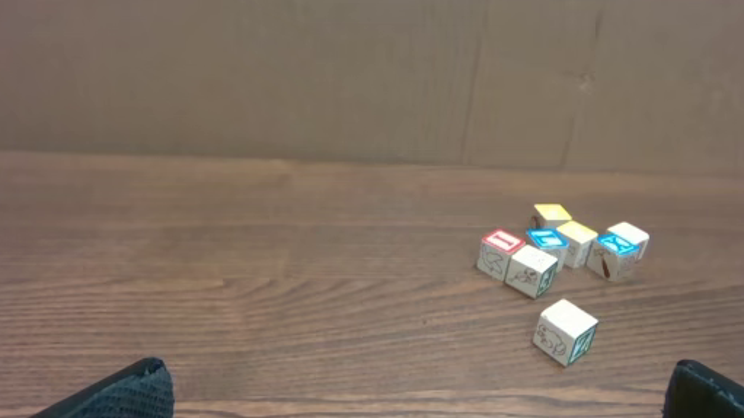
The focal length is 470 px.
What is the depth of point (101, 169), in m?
0.538
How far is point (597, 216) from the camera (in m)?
0.544
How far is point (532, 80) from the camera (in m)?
0.596
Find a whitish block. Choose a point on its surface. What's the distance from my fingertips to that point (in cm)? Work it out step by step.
Where the fingertips would meet: at (405, 385), depth ≈ 9.5 cm
Whitish block: at (565, 331), depth ≈ 32.7 cm
Ahead = object depth − fingertip depth = 32.7 − 9.5 = 23.2 cm
Right of the fingertips ≈ 10.8 cm
Down from the fingertips ≈ 4.5 cm
Total distance = √(ahead² + right² + down²) = √(23.2² + 10.8² + 4.5²) = 26.0 cm
